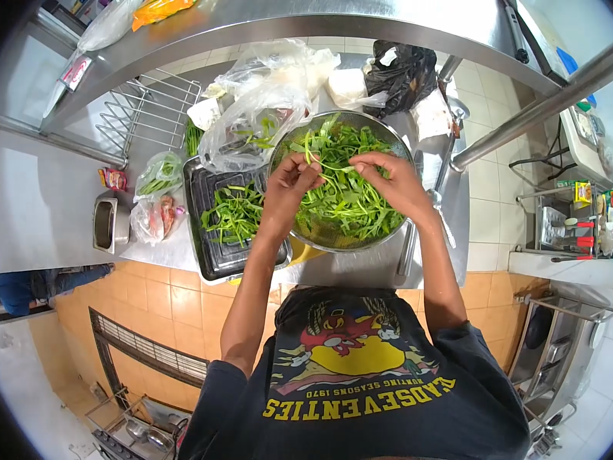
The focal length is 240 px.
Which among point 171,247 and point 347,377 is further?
point 171,247

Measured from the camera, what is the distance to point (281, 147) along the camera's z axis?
484mm

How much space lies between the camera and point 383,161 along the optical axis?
32.0 centimetres

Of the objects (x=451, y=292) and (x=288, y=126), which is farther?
(x=288, y=126)

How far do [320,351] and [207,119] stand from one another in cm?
61.2

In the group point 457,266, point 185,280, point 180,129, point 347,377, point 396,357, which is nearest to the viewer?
point 347,377

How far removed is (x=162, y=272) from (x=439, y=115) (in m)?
1.935

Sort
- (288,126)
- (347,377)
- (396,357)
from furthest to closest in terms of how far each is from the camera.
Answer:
(288,126), (396,357), (347,377)

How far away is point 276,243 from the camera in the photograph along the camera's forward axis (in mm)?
352

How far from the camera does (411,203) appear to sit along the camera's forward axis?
0.297 meters

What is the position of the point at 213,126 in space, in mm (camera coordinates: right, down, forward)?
(-202, -219, 442)

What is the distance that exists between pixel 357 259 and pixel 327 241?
8.7 centimetres

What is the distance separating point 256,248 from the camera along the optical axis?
0.341 m

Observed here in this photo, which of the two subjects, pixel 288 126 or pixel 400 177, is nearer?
pixel 400 177

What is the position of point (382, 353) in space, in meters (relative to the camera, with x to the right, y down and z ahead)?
(0.105, 0.176, 0.289)

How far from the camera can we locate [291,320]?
0.468 meters

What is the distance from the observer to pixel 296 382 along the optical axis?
0.254 m

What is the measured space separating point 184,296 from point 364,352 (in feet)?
5.386

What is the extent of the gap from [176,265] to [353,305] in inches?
20.61

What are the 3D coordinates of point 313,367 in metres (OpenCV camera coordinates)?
(0.007, 0.184, 0.276)

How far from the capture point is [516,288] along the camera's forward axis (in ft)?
3.982

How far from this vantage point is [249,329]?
13.99 inches

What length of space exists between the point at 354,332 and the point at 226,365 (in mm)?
218
